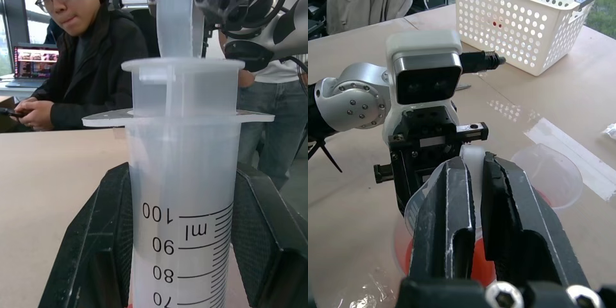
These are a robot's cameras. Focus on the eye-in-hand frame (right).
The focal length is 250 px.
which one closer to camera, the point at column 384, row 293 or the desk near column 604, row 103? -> point at column 384, row 293
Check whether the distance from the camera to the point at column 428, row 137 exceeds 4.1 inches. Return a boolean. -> True
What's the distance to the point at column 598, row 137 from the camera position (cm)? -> 38.8
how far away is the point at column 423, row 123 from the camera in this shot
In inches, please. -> 7.2
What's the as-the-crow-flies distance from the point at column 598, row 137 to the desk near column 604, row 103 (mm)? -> 83
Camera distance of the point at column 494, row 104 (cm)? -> 42.8
